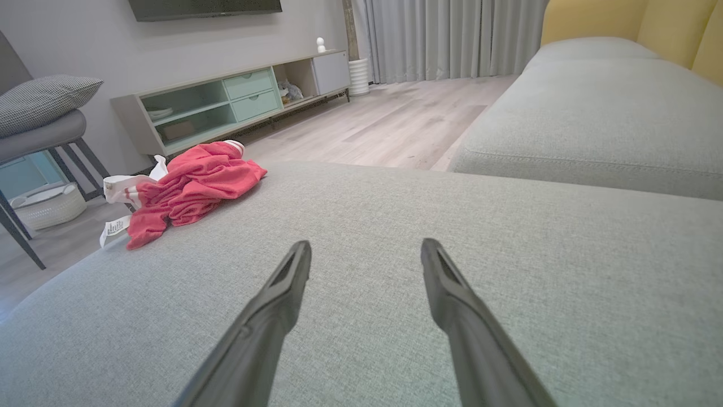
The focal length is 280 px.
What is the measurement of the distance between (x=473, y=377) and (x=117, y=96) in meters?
2.398

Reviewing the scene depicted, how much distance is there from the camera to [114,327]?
24.0cm

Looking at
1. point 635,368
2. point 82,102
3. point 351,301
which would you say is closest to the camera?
point 635,368

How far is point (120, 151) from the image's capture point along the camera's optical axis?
176.1cm

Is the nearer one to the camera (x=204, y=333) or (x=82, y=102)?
(x=204, y=333)

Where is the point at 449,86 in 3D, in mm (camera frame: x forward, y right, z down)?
(2964, 938, -1502)

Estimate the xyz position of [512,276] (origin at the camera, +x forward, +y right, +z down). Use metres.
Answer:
(0.199, 0.108, 0.036)

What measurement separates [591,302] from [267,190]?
1.292 ft

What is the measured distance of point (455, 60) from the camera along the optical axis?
321.4cm

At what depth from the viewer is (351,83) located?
2.965 meters

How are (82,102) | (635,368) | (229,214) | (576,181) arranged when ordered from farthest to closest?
(82,102), (576,181), (229,214), (635,368)

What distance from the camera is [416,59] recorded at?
134.50 inches

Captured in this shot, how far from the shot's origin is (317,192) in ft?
1.254

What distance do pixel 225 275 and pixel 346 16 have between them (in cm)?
352.3

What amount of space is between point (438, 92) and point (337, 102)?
109.5cm

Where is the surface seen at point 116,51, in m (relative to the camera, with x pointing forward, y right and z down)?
(1.619, -1.504, -1.071)

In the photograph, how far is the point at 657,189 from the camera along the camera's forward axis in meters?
0.395

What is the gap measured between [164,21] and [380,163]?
1.797 metres

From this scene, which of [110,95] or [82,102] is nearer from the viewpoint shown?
[82,102]

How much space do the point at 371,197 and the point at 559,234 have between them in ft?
0.637

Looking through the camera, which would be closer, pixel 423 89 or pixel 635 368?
pixel 635 368

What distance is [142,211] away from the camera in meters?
0.370

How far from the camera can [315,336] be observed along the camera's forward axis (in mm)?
190
